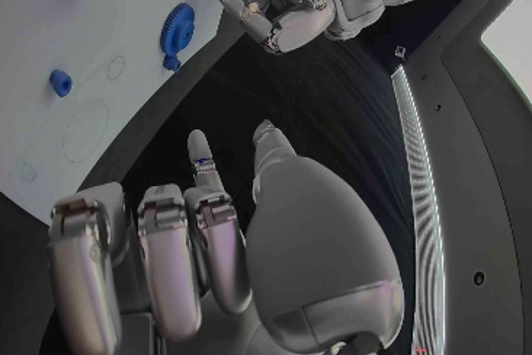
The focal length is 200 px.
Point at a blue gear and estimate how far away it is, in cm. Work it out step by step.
Position in the image: (178, 31)
Opposite edges: (166, 67), (186, 4)
Size in the image = sqrt((186 - 166)^2 + (67 - 4)^2) = 66 px
Real size: about 7.7 cm
Depth = focal length * real size / size in the image = 200 * 7.7 / 66 = 23.3 cm
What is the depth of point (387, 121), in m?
1.649
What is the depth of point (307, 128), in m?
1.038
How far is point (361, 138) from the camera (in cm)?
126.9
